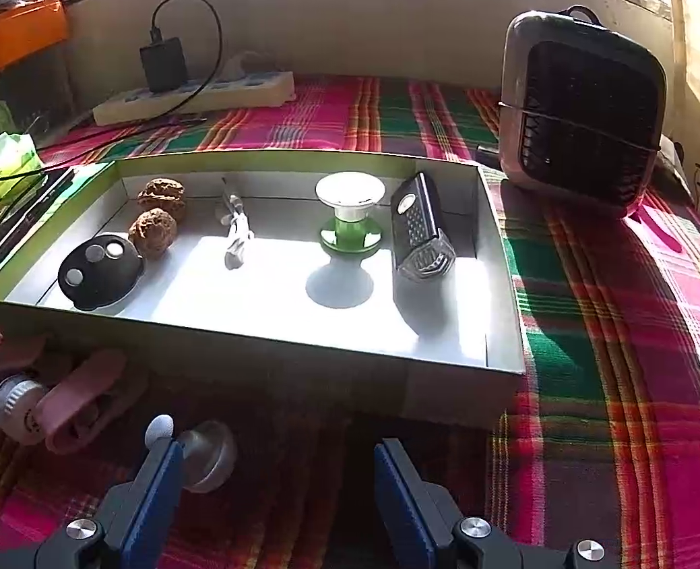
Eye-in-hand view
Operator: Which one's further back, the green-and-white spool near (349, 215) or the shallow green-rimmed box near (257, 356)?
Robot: The green-and-white spool
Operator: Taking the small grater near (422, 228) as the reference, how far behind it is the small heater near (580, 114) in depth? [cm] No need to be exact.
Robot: About 3 centimetres
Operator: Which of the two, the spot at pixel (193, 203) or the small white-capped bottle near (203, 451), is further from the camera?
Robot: The spot at pixel (193, 203)
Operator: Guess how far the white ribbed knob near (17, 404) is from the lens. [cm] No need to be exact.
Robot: About 12 centimetres
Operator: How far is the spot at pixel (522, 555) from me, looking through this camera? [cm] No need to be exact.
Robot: About 7 centimetres
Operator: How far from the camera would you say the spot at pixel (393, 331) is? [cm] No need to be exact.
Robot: About 18 centimetres
